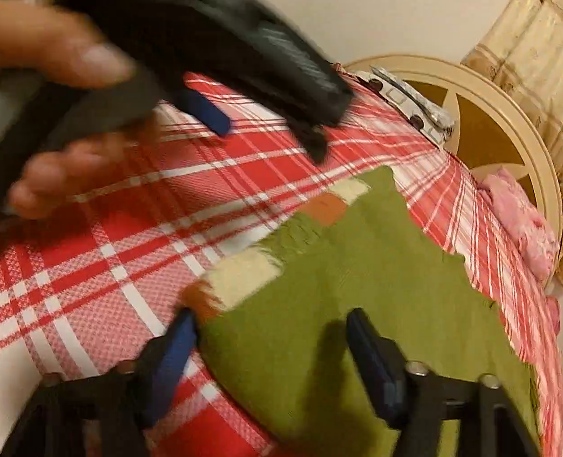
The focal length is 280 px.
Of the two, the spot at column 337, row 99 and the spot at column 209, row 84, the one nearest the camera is the spot at column 337, row 99.
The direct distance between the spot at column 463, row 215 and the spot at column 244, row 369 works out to 24 inches.
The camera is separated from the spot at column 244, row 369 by 4 inches.
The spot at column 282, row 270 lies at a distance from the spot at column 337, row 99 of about 3 inches.
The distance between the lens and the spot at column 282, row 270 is 5 inches.
